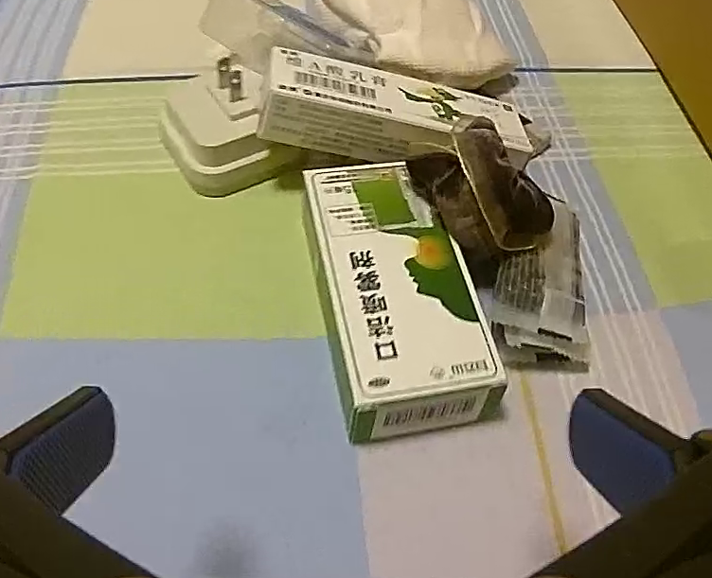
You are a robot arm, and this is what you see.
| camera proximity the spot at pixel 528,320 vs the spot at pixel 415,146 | the spot at pixel 528,320 |
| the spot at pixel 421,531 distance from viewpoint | 24.4 centimetres |
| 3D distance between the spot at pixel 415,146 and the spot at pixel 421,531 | 16.7 centimetres |
